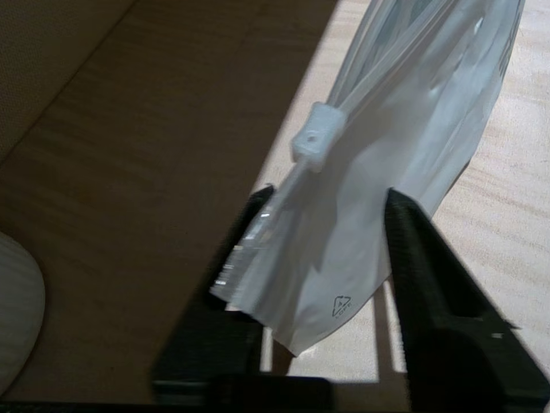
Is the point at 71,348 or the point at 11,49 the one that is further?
the point at 11,49

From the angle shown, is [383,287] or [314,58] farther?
[314,58]

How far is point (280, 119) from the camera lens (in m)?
0.206

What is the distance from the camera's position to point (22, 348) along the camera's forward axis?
16.0cm

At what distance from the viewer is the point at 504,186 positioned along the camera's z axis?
16.6cm

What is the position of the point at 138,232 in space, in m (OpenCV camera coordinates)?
(-0.066, 0.012, 0.185)

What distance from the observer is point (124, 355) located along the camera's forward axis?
0.512ft

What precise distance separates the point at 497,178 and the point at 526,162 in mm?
18

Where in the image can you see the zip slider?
(319, 135)

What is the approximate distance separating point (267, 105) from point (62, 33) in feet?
0.471

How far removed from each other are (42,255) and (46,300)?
25 mm

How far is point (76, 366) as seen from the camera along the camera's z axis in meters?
0.157

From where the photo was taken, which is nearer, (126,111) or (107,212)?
(107,212)

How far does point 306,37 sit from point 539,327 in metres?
0.202

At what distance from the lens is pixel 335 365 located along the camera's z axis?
0.140m

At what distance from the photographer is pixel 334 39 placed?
232mm

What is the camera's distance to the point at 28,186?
0.694 ft

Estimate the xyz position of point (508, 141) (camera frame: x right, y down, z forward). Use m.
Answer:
(0.116, -0.032, 0.178)
